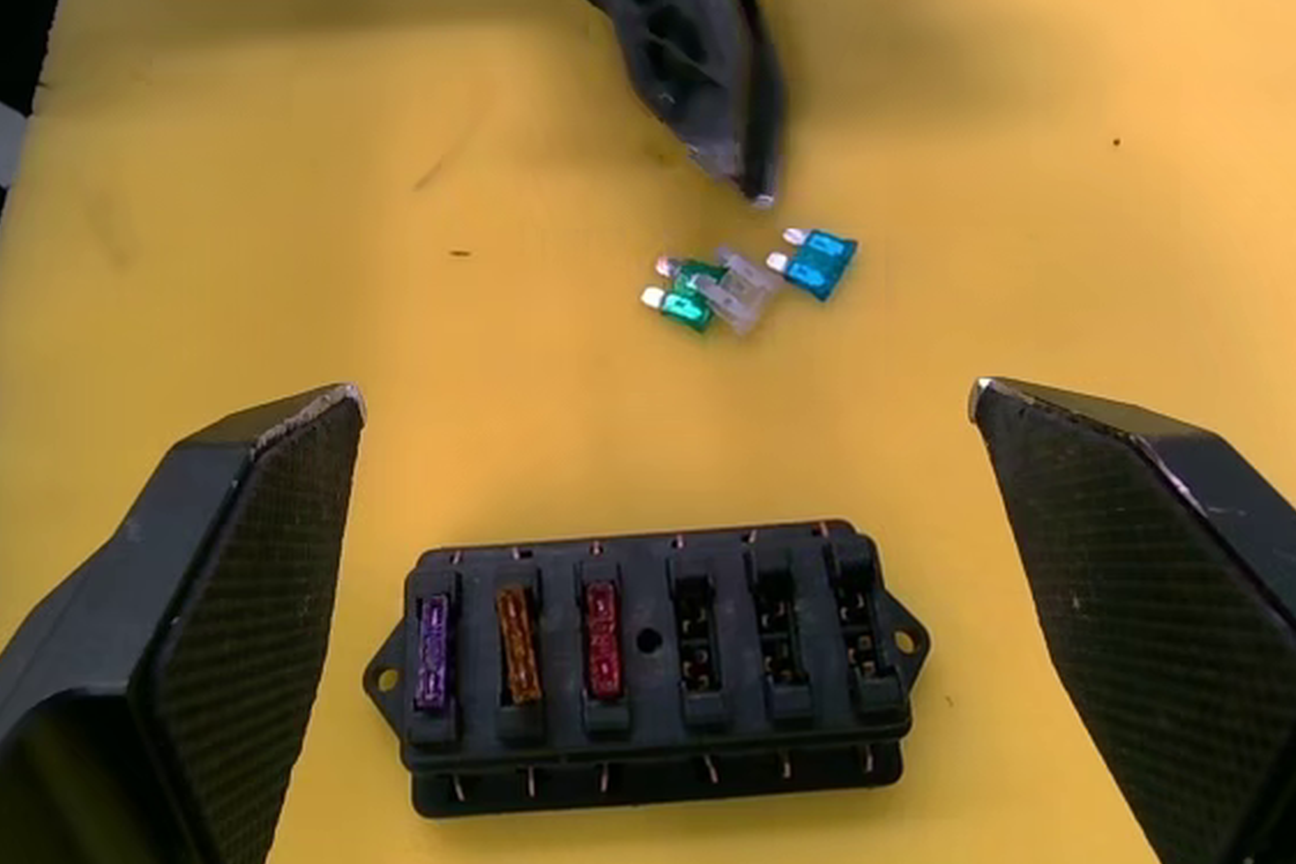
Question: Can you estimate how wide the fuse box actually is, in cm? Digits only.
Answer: 4.9

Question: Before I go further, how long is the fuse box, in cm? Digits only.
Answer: 11.2

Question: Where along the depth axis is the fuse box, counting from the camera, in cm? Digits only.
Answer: 16.2

